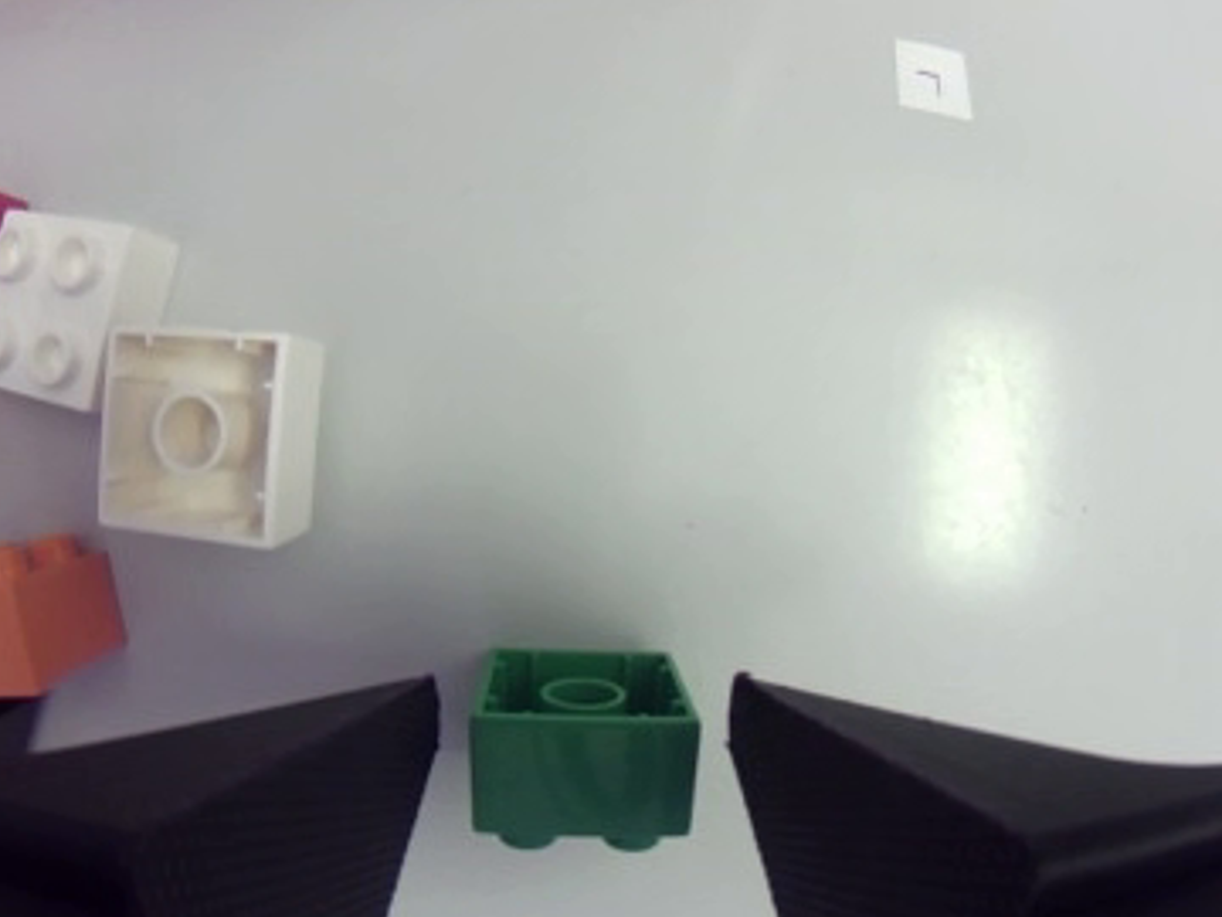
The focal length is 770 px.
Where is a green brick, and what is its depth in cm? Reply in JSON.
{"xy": [582, 748], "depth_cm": 11.1}
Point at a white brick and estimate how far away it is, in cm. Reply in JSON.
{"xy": [205, 433], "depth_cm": 10.8}
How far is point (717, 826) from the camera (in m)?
0.137
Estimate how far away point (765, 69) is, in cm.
12.3
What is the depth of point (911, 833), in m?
0.062
